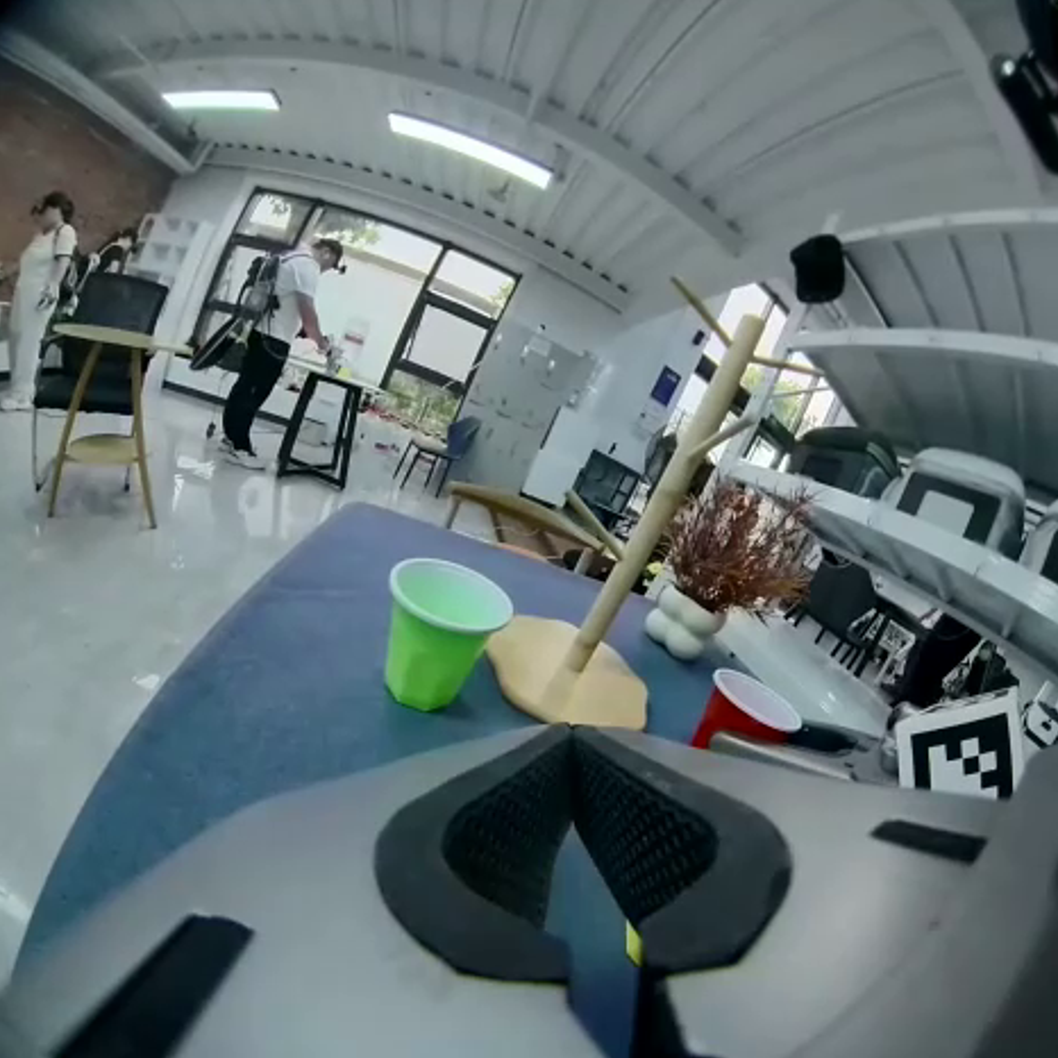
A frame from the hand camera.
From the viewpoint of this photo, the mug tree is 252 mm away.
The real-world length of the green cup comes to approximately 94 mm.
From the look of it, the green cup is 170 mm from the camera.
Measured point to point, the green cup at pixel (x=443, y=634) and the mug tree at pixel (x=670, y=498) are 187 mm apart.
